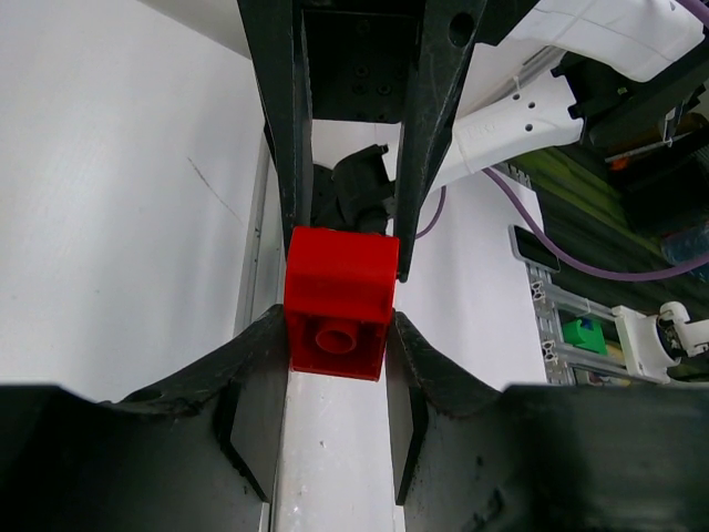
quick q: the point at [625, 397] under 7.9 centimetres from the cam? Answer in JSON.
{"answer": true}
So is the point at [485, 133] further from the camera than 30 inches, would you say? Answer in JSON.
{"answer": false}
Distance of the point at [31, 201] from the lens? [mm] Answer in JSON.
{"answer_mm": 406}
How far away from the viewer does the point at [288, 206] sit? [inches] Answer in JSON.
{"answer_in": 6}
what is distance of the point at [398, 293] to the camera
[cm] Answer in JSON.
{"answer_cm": 64}
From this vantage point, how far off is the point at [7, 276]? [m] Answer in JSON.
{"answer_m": 0.37}
